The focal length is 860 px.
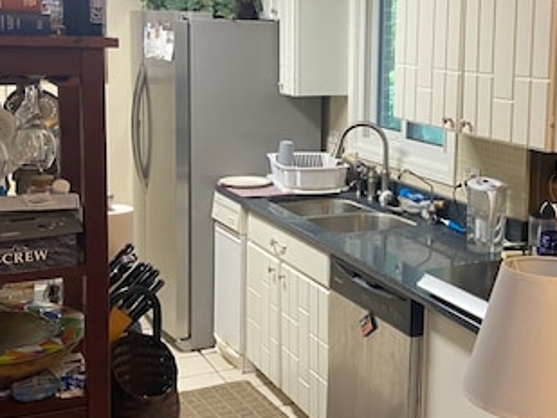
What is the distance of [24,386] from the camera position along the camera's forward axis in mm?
1775

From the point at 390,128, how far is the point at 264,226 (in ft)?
2.70

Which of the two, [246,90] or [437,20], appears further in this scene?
[246,90]

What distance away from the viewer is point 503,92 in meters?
2.85

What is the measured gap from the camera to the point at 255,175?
4.73 meters

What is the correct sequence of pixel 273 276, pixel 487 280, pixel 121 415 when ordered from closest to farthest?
1. pixel 121 415
2. pixel 487 280
3. pixel 273 276

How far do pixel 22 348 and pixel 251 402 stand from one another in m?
2.43

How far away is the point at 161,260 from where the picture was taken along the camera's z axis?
4940mm

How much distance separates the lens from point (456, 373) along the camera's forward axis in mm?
2664

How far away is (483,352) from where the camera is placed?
135 cm

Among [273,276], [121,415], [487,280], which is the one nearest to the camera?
[121,415]

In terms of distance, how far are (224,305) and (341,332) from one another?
1408 mm

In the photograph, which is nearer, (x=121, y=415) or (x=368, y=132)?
(x=121, y=415)

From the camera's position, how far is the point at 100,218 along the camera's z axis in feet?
5.67

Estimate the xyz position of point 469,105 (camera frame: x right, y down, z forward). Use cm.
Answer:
(69, -38, 304)

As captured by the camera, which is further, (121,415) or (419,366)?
(419,366)

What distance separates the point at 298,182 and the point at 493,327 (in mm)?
3022

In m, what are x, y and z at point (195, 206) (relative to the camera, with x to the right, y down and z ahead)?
(-0.43, -0.02, 4.64)

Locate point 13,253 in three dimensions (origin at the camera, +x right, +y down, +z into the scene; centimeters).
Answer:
(-48, 8, 167)

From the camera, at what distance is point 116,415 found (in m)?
1.90

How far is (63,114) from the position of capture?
6.40 ft

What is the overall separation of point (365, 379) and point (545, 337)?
1.92 metres

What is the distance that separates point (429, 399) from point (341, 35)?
2.31 m
